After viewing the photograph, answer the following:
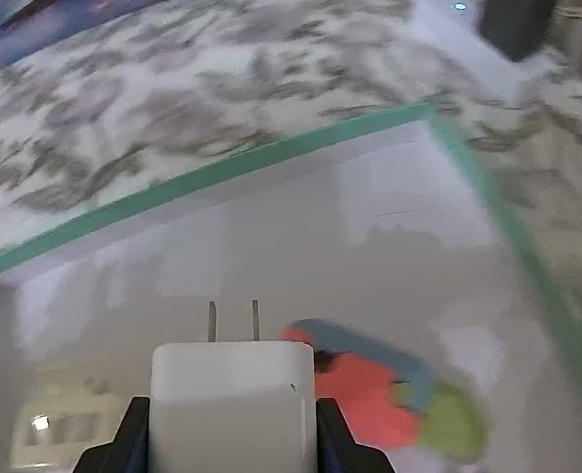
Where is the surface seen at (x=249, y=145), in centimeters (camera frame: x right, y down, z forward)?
(-2.4, -5.7, 27.2)

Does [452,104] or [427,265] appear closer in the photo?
[427,265]

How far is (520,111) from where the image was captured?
288 mm

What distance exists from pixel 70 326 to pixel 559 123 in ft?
1.158

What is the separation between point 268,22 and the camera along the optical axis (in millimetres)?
345

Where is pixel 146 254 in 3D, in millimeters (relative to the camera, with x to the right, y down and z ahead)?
(-78, 9, 233)

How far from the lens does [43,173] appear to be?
0.899 feet

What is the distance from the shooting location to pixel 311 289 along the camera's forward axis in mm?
220

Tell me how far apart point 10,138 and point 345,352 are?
29.8 centimetres

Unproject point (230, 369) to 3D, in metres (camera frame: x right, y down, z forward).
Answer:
(-0.014, 0.032, 0.102)

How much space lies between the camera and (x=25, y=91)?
1.077ft

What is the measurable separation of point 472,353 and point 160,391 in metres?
0.158

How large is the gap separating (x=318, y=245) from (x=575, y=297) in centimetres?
15.2

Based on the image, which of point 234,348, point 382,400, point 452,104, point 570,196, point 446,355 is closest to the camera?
point 234,348

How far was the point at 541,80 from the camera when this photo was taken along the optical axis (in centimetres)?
28.3

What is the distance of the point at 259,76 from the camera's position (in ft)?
1.005

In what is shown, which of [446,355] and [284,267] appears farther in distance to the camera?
[284,267]

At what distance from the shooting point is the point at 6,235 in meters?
0.247

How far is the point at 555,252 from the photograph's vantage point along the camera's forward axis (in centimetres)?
23.0

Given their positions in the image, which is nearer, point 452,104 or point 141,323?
point 141,323

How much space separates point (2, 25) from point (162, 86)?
0.652ft

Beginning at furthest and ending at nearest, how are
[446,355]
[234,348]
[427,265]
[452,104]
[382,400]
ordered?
[452,104] → [427,265] → [446,355] → [382,400] → [234,348]

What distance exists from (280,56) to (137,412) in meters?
0.286
